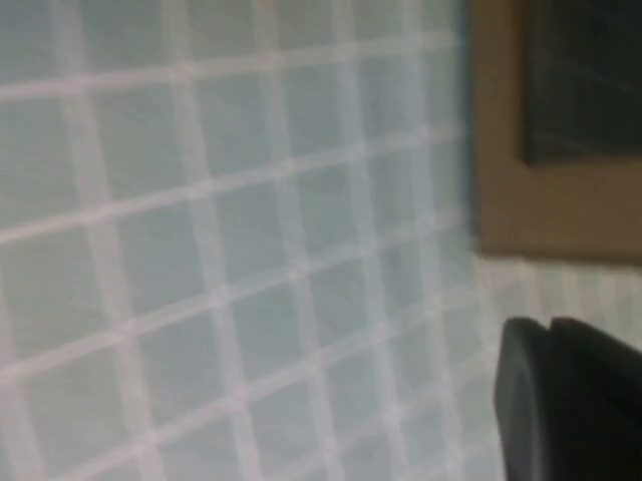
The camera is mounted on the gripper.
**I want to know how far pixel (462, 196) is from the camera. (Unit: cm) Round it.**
about 34 centimeters

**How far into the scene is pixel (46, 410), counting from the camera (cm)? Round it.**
about 22 centimeters

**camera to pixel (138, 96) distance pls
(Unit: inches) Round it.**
about 9 inches

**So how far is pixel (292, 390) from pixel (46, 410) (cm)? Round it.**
about 11 centimeters

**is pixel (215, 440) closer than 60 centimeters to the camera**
yep

